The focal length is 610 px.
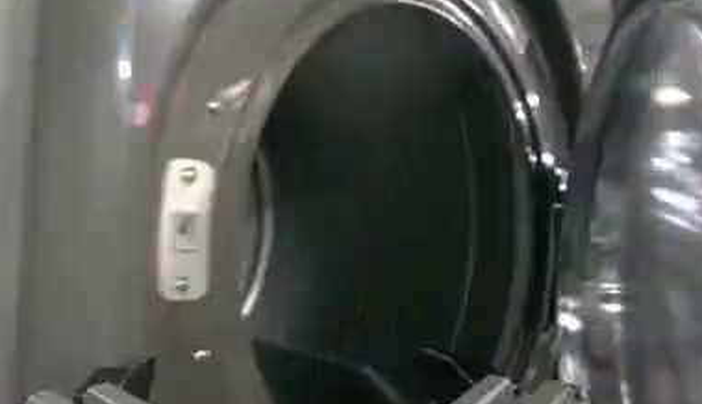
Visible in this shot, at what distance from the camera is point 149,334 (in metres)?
0.323

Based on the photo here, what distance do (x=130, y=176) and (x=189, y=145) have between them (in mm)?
39

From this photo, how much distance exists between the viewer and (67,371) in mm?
304

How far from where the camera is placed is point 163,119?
0.335m

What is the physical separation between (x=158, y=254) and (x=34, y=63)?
12.4cm

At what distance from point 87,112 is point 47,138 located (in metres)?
0.026

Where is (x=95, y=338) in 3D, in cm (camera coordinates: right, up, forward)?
(-13.7, -7.3, 31.1)

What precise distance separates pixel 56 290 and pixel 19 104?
4.08 inches

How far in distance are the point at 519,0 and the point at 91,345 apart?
0.482m

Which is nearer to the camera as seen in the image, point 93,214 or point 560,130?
point 93,214

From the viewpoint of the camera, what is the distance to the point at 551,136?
66.6 centimetres

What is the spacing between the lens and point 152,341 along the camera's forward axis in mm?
324

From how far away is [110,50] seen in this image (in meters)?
0.327

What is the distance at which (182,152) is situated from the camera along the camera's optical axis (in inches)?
13.38

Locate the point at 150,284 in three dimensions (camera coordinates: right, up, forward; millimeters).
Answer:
(-111, -46, 325)

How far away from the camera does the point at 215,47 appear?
36.0 cm

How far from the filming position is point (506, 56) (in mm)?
625

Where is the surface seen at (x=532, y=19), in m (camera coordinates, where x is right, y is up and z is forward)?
(0.166, 0.170, 0.606)

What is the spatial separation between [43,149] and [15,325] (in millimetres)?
95
